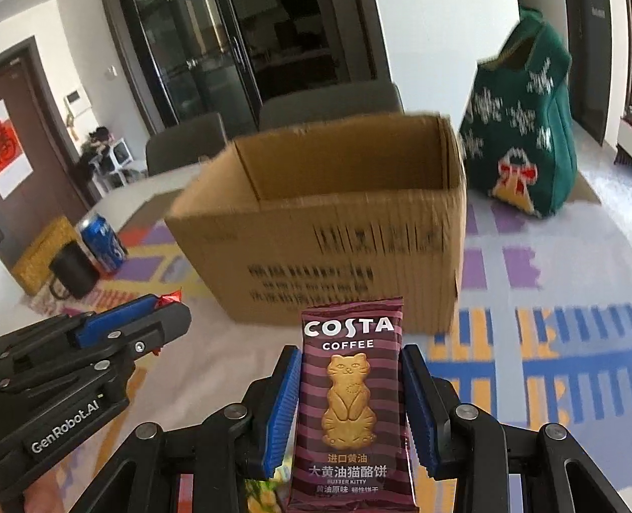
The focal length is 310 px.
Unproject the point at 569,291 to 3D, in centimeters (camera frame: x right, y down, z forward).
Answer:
(25.5, 3.4, 23.5)

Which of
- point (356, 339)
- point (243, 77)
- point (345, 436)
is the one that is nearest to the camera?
point (345, 436)

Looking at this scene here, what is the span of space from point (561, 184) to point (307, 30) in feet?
11.821

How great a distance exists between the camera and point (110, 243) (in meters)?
0.495

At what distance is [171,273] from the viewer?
0.451 metres

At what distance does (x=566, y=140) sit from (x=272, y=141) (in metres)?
0.356

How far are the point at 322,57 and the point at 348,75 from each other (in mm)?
1808

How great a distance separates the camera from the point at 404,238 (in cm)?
18.3

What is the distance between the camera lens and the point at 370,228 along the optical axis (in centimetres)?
18.5

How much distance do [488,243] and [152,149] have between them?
3.628 feet

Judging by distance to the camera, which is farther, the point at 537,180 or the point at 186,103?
the point at 186,103

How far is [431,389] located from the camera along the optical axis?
0.083 m

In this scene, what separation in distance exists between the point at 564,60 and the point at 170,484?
45.3 cm

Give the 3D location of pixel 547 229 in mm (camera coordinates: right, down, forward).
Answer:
(281, -37, 302)

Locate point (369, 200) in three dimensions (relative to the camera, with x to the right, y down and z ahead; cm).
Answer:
(2.9, -3.2, 17.1)

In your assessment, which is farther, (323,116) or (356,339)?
(323,116)

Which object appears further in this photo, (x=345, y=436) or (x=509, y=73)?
(x=509, y=73)

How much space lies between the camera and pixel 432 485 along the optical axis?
6.45 inches

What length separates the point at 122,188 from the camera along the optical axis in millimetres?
993

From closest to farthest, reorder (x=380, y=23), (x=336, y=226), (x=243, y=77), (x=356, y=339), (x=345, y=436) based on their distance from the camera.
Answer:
1. (x=345, y=436)
2. (x=356, y=339)
3. (x=336, y=226)
4. (x=380, y=23)
5. (x=243, y=77)

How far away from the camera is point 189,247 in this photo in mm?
251

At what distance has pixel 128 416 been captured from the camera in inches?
10.71

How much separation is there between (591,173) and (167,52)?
2886 mm
